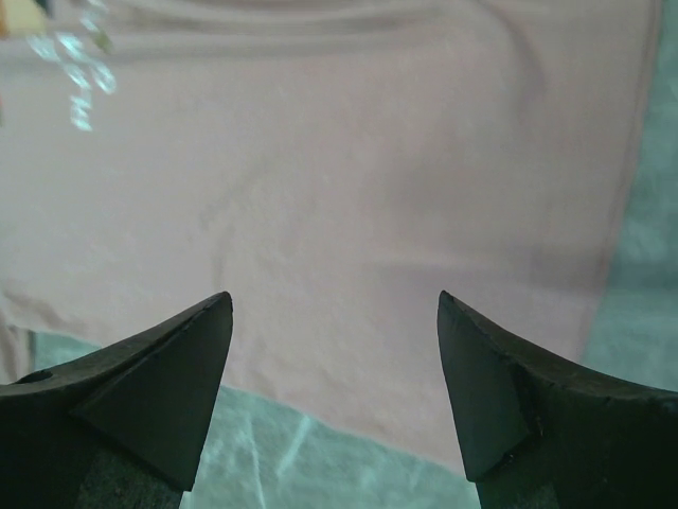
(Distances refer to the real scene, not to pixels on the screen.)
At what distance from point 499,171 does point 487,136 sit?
0.058ft

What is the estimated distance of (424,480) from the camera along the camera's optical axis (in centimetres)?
25.5

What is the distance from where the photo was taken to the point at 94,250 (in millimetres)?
298

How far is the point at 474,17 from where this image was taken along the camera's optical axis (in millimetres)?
190

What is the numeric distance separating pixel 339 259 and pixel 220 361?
0.112 m

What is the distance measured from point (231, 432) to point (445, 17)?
28.9cm

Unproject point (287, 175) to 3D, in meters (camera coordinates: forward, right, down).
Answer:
(0.237, -0.034, -0.044)

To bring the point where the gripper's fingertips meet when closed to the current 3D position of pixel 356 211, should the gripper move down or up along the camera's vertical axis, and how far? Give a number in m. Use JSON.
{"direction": "up", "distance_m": 0.041}

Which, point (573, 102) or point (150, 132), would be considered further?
point (150, 132)

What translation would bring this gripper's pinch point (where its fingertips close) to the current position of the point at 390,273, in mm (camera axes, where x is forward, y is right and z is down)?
(82, 29, -7)

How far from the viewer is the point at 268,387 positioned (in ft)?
0.905

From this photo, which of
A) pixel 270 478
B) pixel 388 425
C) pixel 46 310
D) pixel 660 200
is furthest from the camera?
pixel 46 310

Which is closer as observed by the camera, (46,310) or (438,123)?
(438,123)

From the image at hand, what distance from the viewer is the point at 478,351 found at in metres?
0.100

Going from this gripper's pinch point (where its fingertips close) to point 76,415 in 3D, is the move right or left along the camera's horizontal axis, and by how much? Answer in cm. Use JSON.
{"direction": "left", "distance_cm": 3.8}

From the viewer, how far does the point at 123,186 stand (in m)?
0.276

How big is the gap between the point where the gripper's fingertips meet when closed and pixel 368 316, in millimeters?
95

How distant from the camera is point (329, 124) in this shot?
0.223 meters

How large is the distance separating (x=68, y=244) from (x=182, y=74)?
15.9 cm

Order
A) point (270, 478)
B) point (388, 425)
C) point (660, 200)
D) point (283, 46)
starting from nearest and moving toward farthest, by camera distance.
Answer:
1. point (660, 200)
2. point (283, 46)
3. point (388, 425)
4. point (270, 478)

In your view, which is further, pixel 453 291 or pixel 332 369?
pixel 332 369

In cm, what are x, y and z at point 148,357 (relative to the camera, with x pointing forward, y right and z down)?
(8.9, -4.2, 2.2)

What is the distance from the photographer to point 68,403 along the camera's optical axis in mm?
63

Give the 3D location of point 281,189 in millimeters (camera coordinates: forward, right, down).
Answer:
(240, -38, -36)

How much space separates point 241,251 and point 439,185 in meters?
0.126

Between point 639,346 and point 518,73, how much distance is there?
0.142 meters

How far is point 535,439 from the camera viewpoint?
0.228 ft
